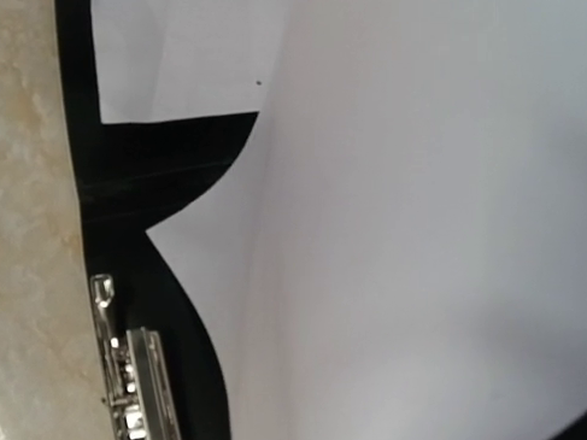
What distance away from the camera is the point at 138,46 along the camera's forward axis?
343mm

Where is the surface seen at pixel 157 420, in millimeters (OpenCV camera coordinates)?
(-69, 102, 301)

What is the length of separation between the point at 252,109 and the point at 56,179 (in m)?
0.120

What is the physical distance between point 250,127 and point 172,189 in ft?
0.185

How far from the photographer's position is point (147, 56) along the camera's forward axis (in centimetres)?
34.3

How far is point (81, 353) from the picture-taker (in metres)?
0.313

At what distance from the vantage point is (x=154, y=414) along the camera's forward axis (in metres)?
0.302

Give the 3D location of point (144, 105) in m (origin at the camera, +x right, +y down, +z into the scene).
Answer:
(-0.083, -0.064, 0.334)

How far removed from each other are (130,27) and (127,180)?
3.60 inches

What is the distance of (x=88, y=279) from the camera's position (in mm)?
320

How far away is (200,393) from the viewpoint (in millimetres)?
310

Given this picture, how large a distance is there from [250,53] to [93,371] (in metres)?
0.200

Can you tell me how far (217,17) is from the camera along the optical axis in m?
0.358

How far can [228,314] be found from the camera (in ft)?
1.053

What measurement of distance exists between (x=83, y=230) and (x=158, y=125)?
0.072m

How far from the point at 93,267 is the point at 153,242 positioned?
0.116ft

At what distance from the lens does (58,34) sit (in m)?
0.345

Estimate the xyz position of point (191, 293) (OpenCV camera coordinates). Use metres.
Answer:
(-0.054, 0.039, 0.322)
